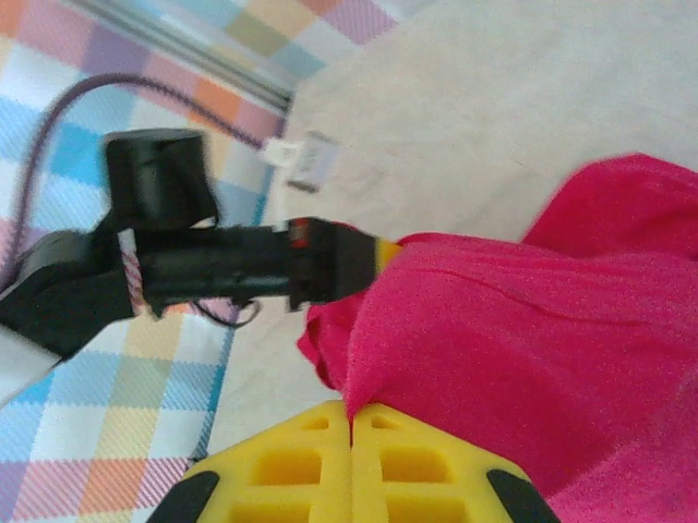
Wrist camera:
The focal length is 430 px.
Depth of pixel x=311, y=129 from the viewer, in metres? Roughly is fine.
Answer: 0.73 metres from the camera.
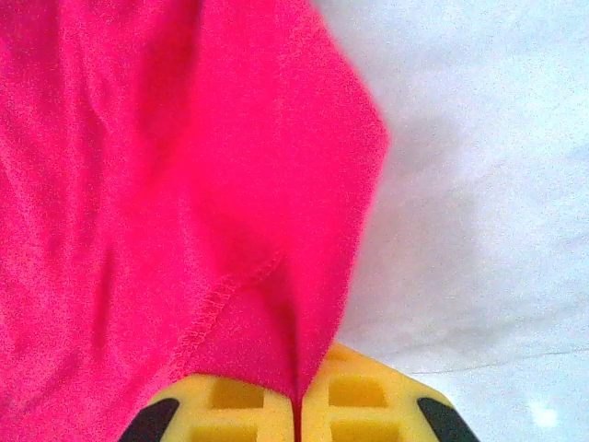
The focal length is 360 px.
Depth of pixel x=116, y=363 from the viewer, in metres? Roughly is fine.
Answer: 0.20 metres from the camera.
